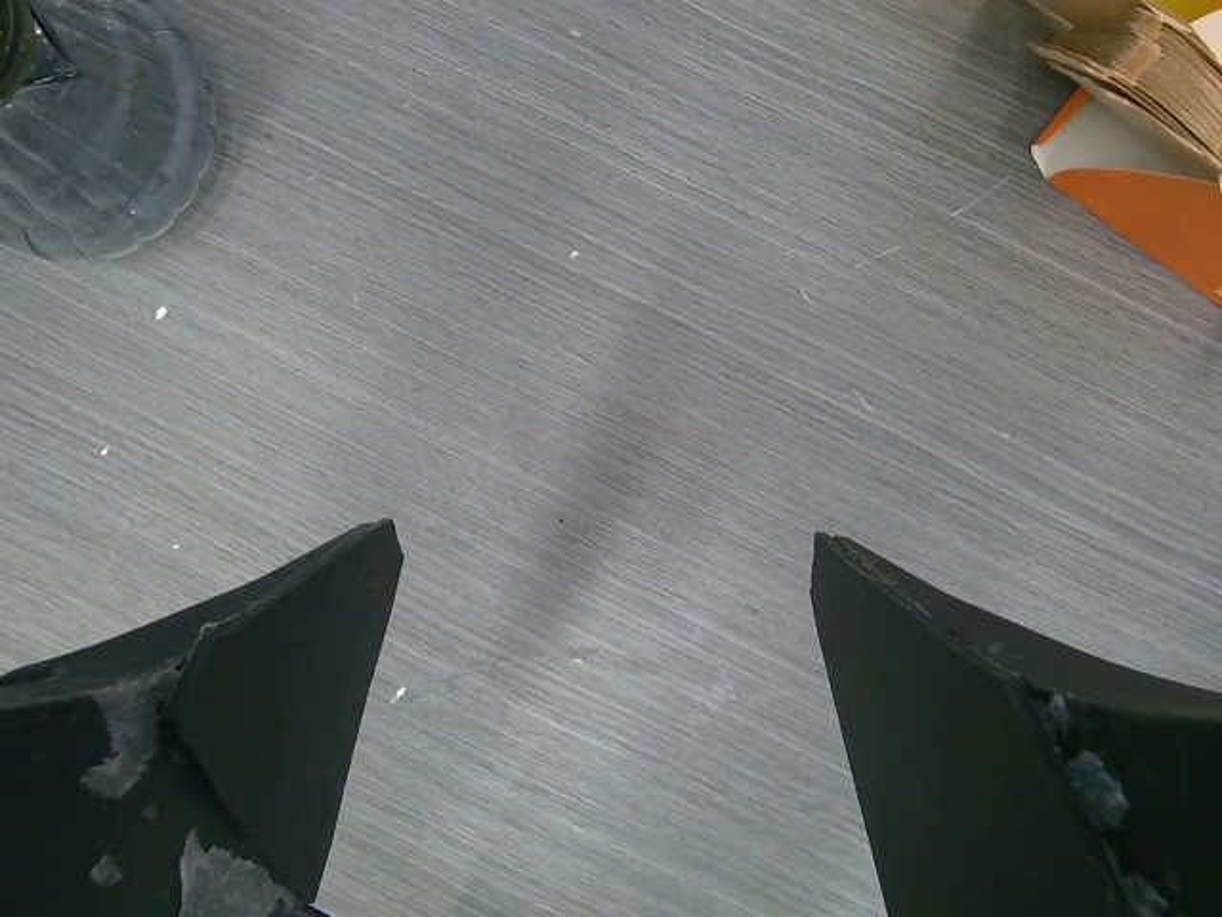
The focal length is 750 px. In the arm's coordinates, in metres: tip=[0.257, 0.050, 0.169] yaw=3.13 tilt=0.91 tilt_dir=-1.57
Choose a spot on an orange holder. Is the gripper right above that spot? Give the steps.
Orange holder: pixel (1146, 191)
Spot straight below the gripper: (614, 515)
Error right in the picture ≈ 0.186 m
Error up in the picture ≈ 0.116 m
Picture right, in the arm's axes = (cos(yaw), sin(yaw)) = (cos(3.13), sin(3.13)) = (-1.000, 0.012)
Picture up, in the arm's axes = (-sin(yaw), cos(yaw)) = (-0.012, -1.000)
Move = error right · picture right + error up · picture up = 0.186 · (-1.000, 0.012) + 0.116 · (-0.012, -1.000) = (-0.187, -0.114) m
Goal = tip + move = (0.257, 0.050) + (-0.187, -0.114) = (0.070, -0.064) m
Length of the move = √((-0.187)² + (-0.114)²) = 0.219 m
Lined up (within 0.02 m)? 0.219 ≥ 0.02, so no
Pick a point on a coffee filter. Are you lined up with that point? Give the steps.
Coffee filter: pixel (1142, 54)
Spot straight below the gripper: (614, 515)
Error right in the picture ≈ 0.144 m
Error up in the picture ≈ 0.131 m
Picture right, in the arm's axes = (cos(yaw), sin(yaw)) = (cos(3.13), sin(3.13)) = (-1.000, 0.012)
Picture up, in the arm's axes = (-sin(yaw), cos(yaw)) = (-0.012, -1.000)
Move = error right · picture right + error up · picture up = 0.144 · (-1.000, 0.012) + 0.131 · (-0.012, -1.000) = (-0.146, -0.129) m
Goal = tip + move = (0.257, 0.050) + (-0.146, -0.129) = (0.111, -0.079) m
Length of the move = √((-0.146)² + (-0.129)²) = 0.195 m
Lined up (within 0.02 m)? 0.195 ≥ 0.02, so no
